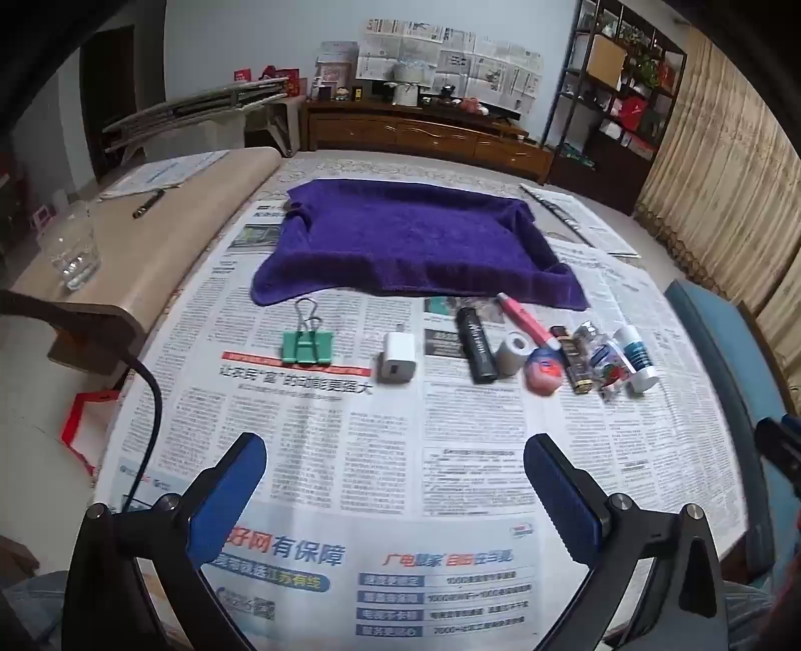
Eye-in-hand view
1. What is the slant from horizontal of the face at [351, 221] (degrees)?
0
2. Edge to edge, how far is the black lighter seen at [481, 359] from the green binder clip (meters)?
0.117
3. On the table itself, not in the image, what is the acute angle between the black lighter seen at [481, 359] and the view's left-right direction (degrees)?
81
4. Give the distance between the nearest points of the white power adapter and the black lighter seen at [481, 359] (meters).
0.053
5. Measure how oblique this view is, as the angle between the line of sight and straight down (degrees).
43
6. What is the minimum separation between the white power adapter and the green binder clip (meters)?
0.041
